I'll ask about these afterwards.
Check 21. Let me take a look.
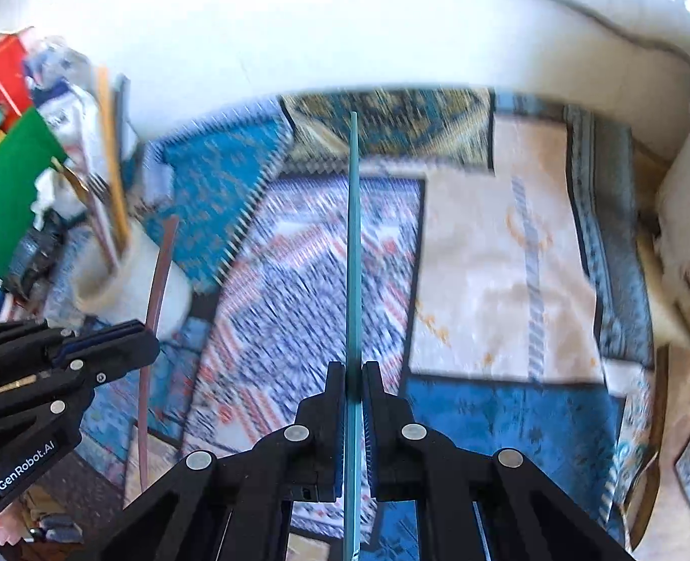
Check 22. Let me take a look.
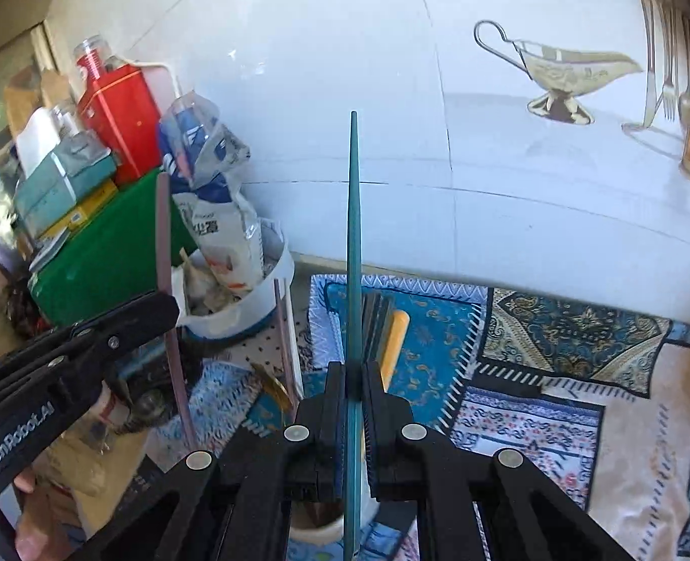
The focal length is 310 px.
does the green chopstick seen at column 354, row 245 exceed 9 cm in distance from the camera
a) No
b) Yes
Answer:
b
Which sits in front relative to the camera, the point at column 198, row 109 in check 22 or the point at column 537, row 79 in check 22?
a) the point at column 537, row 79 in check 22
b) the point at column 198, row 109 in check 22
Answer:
a
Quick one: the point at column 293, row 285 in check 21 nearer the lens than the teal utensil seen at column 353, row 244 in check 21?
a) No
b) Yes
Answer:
a
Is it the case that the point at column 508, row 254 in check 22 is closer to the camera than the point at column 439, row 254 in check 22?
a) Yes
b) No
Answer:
a
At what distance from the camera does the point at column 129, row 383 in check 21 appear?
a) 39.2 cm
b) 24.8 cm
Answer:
b
